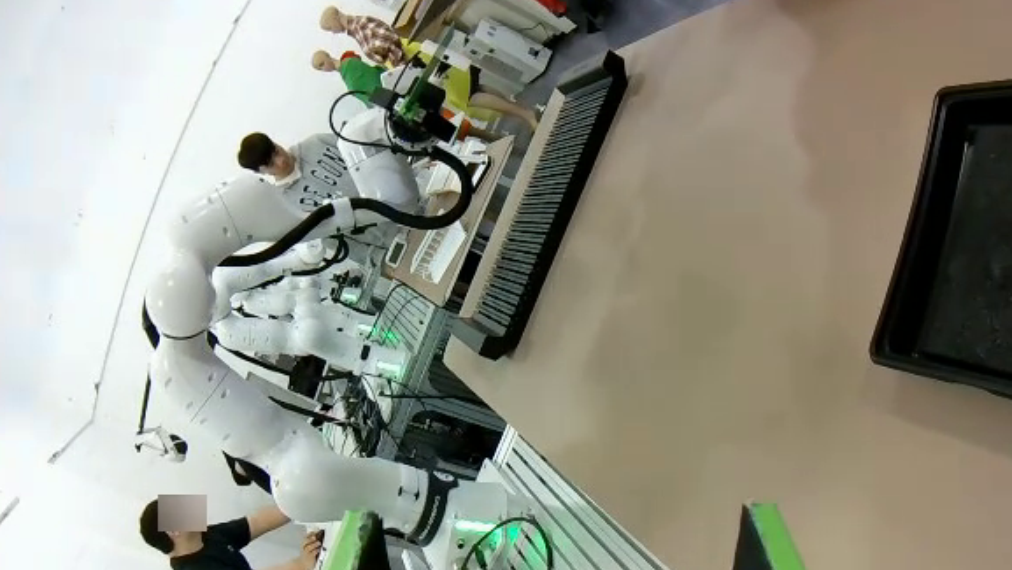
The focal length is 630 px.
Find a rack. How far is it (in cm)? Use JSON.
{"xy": [548, 197], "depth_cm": 91.6}
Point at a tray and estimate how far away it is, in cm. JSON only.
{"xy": [995, 249], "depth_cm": 29.0}
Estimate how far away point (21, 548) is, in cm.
268.3
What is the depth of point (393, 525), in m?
0.970
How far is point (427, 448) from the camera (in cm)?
253.5
